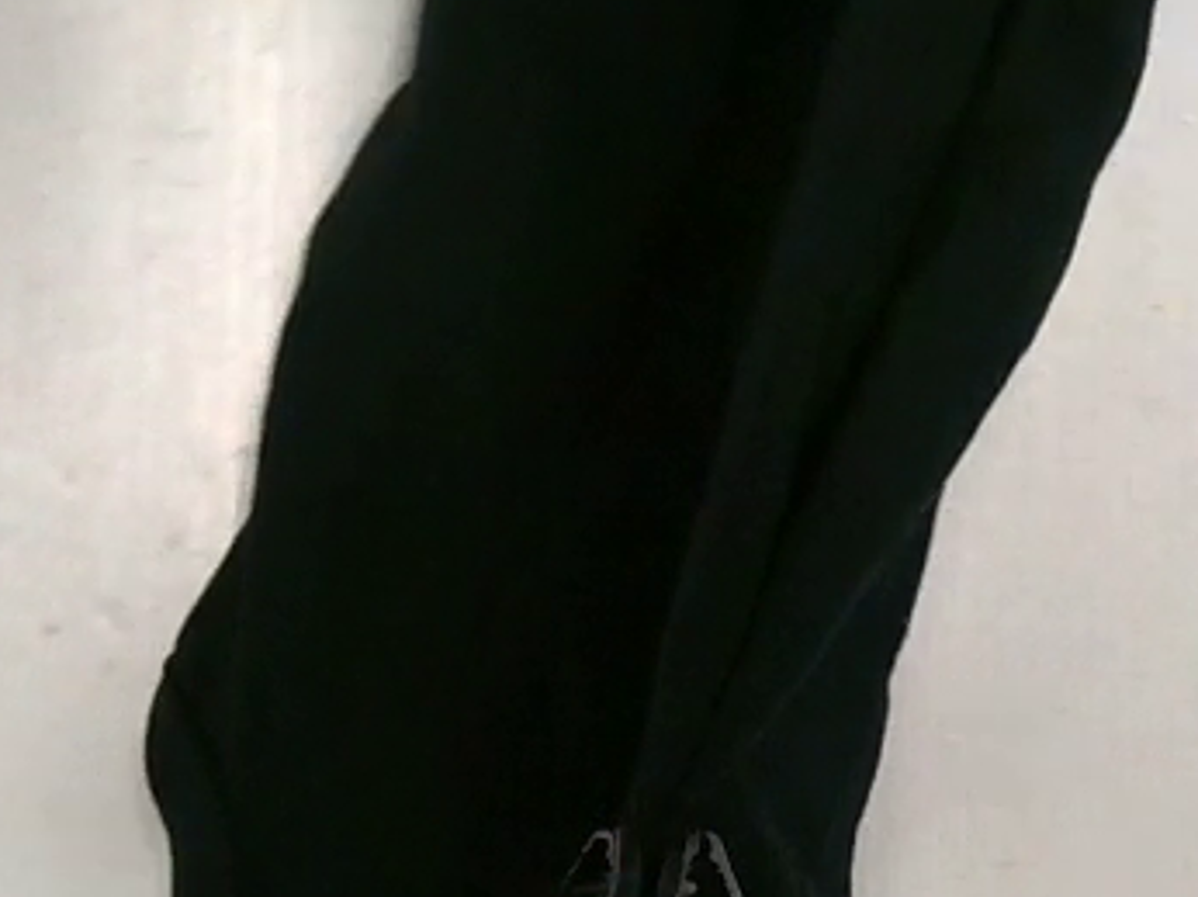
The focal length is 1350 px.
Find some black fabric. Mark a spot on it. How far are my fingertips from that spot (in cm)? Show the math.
Where the fingertips would meet: pixel (664, 858), depth ≈ 14.8 cm
Black fabric: pixel (690, 251), depth ≈ 21.7 cm
Forward = object depth − fingertip depth = 21.7 − 14.8 = 6.9 cm
Right of the fingertips ≈ 0.0 cm
Down from the fingertips ≈ -8.6 cm
Straight-line distance = √(forward² + right² + down²) = √(6.9² + 0.0² + (-8.6)²) = 11.0 cm
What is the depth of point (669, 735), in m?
0.20
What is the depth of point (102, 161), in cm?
20.8
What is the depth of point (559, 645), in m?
0.22
